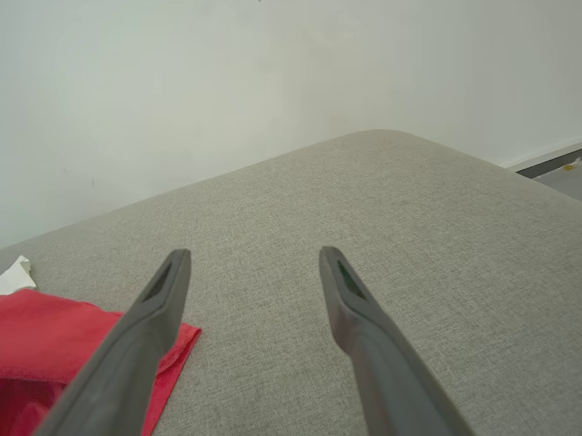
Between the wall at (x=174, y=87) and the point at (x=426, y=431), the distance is 58 centimeters.
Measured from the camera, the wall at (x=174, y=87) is 53 centimeters away.
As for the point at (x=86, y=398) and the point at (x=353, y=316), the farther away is the point at (x=353, y=316).
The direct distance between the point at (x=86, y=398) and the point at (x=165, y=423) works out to 14 centimeters.
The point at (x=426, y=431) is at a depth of 6 centimeters.
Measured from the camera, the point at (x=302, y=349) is 19 centimeters away.
